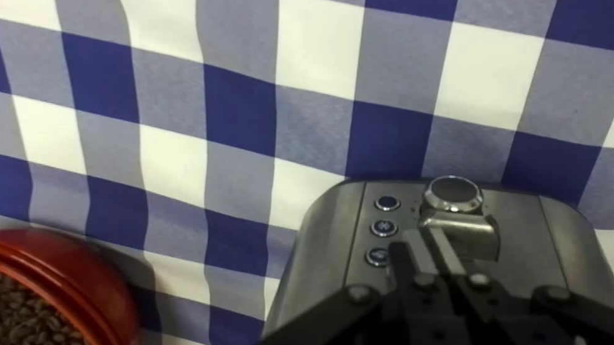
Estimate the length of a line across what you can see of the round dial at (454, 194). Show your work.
True size ≈ 2.3 cm
Opposite edges: (423, 194), (482, 194)
Size in the image = 482 - 423 = 59 px
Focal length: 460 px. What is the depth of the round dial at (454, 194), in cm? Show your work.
Depth = focal length · true size / size in the image = 460 · 2.3 / 59 = 17.9 cm
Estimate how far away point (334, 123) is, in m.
0.250
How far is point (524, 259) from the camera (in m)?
0.177
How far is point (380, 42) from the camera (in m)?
0.225
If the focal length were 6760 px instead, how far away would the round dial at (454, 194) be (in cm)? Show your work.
Depth = focal length · true size / size in the image = 6760 · 2.3 / 59 = 263.5 cm
